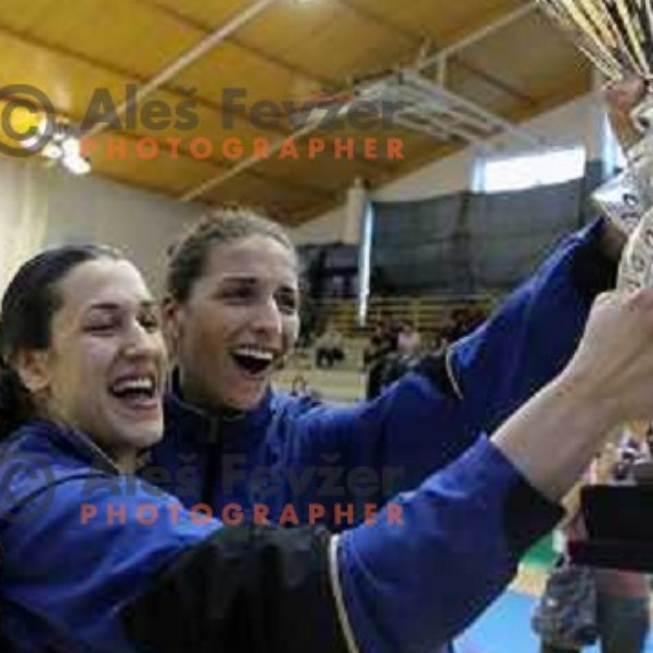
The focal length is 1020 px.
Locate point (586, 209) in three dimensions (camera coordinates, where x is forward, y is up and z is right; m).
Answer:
(6.26, 0.73, 1.61)

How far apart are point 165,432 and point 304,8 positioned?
20.1 ft

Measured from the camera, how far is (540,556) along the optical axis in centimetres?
519

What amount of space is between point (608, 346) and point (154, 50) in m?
6.78

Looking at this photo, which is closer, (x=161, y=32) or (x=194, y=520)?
(x=194, y=520)

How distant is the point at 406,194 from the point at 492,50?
4.24ft

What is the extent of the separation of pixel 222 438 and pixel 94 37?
6221mm

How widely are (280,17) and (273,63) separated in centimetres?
37

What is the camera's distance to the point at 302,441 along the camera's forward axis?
3.73 feet

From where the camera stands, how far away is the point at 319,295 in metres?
7.88

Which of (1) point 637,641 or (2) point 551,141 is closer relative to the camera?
(1) point 637,641

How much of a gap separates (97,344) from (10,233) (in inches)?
320

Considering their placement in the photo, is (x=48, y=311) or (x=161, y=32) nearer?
(x=48, y=311)

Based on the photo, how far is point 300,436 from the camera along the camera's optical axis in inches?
45.0

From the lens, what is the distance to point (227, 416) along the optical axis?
1.06 metres

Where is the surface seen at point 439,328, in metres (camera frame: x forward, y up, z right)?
(6.84, -0.01, 0.76)

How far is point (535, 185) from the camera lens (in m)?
7.08

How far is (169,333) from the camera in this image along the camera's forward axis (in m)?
1.11

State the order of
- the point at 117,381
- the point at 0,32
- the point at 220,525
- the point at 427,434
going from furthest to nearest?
the point at 0,32 → the point at 427,434 → the point at 117,381 → the point at 220,525

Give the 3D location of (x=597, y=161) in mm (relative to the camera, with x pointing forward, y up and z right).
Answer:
(6701, 1096, 1802)

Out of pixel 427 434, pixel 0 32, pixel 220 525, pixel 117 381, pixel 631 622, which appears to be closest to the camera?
pixel 220 525

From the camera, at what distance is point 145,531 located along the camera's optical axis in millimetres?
660

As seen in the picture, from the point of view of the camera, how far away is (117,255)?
3.01ft
